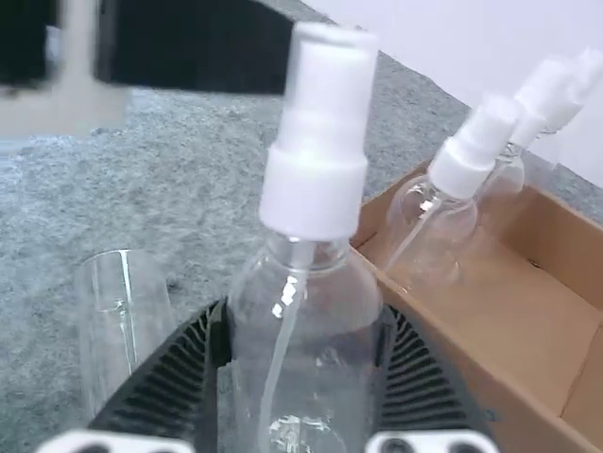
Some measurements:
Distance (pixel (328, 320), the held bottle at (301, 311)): 0.3 inches
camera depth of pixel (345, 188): 3.9 inches
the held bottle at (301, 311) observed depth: 4.3 inches
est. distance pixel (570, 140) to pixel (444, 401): 16.1 inches
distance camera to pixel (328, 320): 4.4 inches
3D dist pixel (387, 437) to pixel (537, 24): 16.7 inches
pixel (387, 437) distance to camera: 2.9 inches
